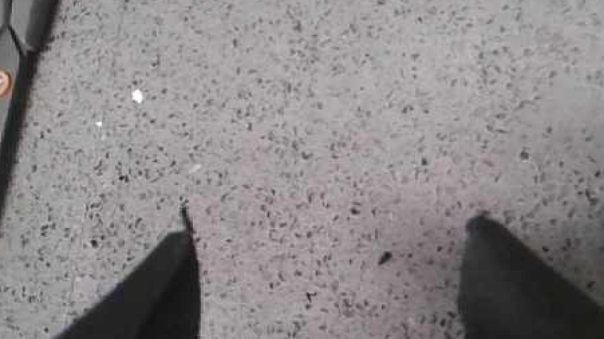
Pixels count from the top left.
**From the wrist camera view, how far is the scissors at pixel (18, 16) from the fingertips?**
Around 21 cm

